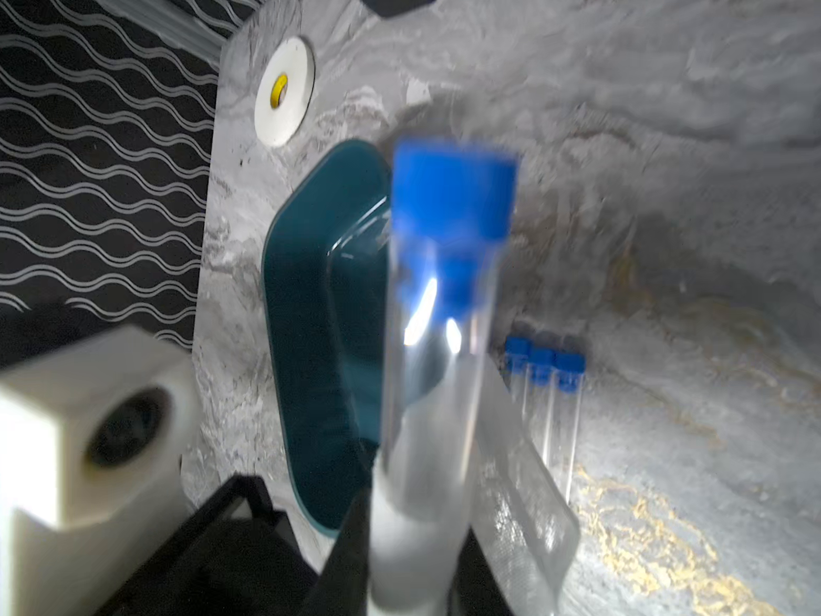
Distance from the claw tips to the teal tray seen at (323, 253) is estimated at 29.1 cm.
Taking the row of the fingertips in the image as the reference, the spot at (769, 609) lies below it.
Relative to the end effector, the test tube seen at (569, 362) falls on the right.
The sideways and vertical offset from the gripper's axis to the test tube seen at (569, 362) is 8.7 cm to the right and 2.5 cm down.
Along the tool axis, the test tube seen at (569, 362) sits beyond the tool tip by 10.2 cm.
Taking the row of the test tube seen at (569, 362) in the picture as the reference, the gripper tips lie below it.
